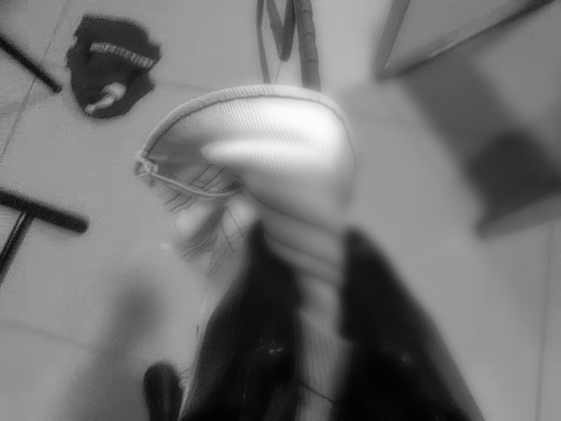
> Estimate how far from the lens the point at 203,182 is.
I'd say 10.4 centimetres.
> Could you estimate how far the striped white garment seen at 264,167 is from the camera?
6.5 centimetres, roughly.
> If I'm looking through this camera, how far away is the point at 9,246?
71.9 centimetres from the camera.
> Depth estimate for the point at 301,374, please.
It's about 6.1 centimetres away.
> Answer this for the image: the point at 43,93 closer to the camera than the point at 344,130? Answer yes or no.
No
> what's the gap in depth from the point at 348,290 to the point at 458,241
Roughly 62.5 centimetres farther from the camera.
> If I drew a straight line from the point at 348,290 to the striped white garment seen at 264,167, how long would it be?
Around 2.8 centimetres, point to point.
